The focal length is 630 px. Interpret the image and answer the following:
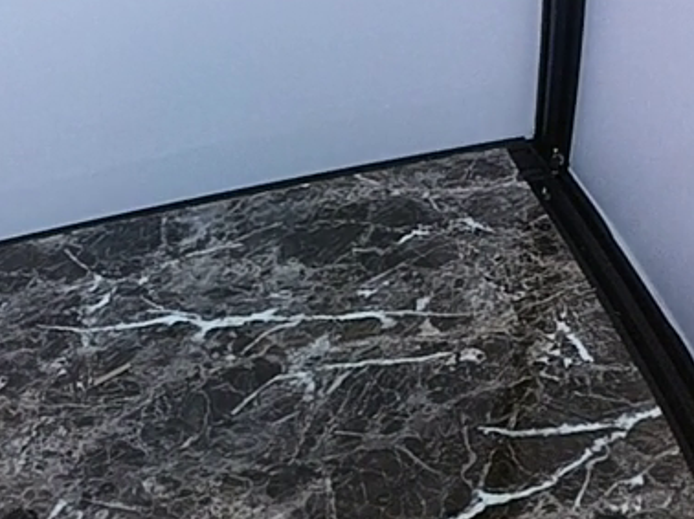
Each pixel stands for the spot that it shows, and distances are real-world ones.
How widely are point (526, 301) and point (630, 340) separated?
83 mm

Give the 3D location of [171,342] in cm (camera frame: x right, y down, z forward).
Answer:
(-12.6, 6.0, 43.9)

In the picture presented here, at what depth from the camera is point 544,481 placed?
335 mm

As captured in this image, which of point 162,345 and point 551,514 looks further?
point 162,345

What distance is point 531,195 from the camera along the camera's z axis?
51.5 centimetres

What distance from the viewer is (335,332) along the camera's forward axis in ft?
1.42

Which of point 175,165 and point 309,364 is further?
point 175,165

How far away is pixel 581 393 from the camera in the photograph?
37.5 centimetres

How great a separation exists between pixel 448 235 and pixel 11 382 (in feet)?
1.17

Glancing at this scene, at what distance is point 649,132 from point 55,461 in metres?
0.49

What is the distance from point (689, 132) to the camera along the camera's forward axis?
0.39 m

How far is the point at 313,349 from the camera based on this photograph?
0.42m

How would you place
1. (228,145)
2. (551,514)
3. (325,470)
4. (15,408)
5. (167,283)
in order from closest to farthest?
(551,514) < (325,470) < (15,408) < (167,283) < (228,145)

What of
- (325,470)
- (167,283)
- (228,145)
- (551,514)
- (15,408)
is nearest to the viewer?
(551,514)

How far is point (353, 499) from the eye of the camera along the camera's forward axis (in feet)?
1.12

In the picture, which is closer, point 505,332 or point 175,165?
point 505,332

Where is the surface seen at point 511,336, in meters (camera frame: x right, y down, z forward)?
(0.111, 0.052, 0.413)

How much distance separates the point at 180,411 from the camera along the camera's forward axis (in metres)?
0.40

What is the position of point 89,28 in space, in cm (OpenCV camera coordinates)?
(-20.8, -18.7, 45.6)

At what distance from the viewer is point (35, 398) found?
0.41 meters

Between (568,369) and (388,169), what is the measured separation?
252 mm

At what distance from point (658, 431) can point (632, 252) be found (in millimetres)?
200

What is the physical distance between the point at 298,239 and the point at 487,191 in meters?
0.17
